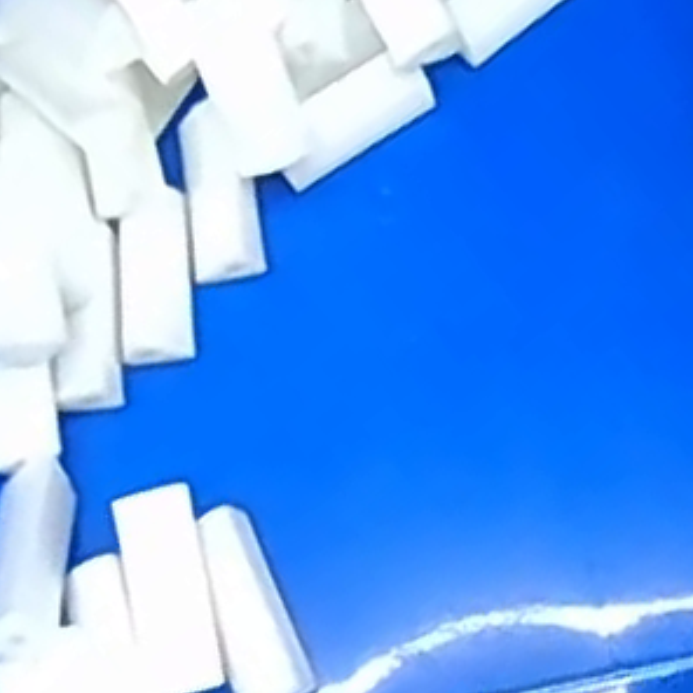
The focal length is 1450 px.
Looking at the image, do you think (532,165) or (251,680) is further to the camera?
(532,165)

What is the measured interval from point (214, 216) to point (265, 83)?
3.7 cm

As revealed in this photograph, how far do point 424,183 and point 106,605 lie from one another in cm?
13.4

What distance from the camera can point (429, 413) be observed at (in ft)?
1.224

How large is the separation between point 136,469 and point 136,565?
33 mm

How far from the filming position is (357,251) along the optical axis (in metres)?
0.376

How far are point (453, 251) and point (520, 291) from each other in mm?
21

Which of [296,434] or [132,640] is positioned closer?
[132,640]

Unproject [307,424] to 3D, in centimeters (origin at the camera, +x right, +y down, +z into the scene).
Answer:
(-1.0, 2.0, 37.0)

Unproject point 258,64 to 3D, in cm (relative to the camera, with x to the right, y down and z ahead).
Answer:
(-2.2, -7.1, 36.1)

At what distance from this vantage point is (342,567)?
364mm

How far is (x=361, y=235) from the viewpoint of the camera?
0.377 m

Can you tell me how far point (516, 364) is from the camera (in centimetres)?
37.3

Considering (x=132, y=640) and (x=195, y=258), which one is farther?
(x=195, y=258)

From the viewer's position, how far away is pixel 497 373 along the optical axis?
37.4 centimetres

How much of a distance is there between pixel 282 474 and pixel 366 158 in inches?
3.39

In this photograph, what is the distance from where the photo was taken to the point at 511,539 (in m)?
0.367

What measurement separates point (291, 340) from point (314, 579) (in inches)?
2.38

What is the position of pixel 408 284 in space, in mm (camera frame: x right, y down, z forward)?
(16, -16, 375)

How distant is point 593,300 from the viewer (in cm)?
37.2

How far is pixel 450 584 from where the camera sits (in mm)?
365
